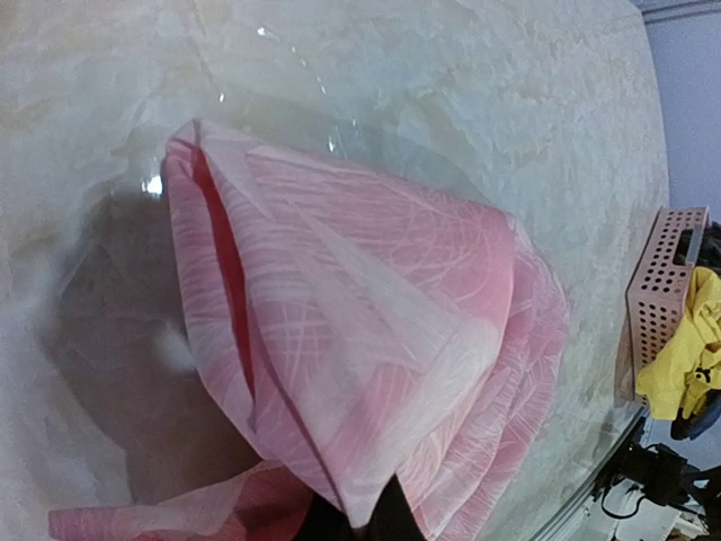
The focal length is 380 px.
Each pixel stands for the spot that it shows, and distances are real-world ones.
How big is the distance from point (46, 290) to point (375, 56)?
0.639 ft

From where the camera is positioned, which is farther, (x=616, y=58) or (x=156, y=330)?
(x=616, y=58)

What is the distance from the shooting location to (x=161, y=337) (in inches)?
5.89

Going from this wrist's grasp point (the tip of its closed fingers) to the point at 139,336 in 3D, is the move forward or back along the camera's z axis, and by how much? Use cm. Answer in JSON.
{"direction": "forward", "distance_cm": 5.2}

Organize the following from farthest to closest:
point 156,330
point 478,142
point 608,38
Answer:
1. point 608,38
2. point 478,142
3. point 156,330

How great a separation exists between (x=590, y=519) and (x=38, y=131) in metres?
0.884

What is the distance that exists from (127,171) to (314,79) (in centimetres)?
9.7

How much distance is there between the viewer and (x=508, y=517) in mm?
330

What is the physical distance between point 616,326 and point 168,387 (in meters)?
0.475

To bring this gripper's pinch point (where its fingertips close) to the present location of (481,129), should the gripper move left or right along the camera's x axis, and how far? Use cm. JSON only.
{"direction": "right", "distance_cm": 8.1}

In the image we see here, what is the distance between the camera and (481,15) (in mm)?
225

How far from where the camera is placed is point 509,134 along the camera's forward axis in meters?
0.248

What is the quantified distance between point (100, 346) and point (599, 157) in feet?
1.412

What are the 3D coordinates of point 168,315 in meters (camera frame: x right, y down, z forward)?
(-0.081, 0.021, 0.150)

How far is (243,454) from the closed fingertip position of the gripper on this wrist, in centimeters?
11.0

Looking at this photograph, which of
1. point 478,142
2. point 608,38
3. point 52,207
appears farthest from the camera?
point 608,38

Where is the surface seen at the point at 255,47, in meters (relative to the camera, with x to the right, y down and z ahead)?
(-0.047, -0.100, 0.154)

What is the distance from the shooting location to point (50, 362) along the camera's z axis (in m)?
0.123

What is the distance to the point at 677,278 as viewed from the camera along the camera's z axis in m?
0.353

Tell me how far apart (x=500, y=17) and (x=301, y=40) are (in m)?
0.172

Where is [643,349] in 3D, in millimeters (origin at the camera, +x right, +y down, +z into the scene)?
(397, 118, 423)

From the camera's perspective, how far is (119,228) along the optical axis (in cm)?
13.6

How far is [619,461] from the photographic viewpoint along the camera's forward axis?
50.2 centimetres

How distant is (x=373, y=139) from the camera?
192 mm

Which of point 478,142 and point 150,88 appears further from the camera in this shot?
point 478,142

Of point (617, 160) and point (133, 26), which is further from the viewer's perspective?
point (617, 160)

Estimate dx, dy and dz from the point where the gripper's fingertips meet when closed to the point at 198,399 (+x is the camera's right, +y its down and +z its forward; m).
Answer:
(-0.074, 0.010, 0.068)
